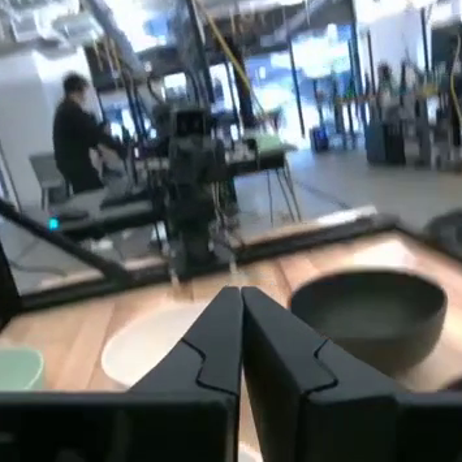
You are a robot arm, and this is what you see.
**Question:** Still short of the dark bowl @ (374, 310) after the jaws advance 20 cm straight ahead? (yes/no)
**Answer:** Yes.

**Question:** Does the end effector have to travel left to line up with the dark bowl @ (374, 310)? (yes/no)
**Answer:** No.

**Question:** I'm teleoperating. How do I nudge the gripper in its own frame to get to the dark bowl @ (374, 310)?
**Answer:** Right 17.6 cm, down 19.1 cm, forward 31.2 cm.

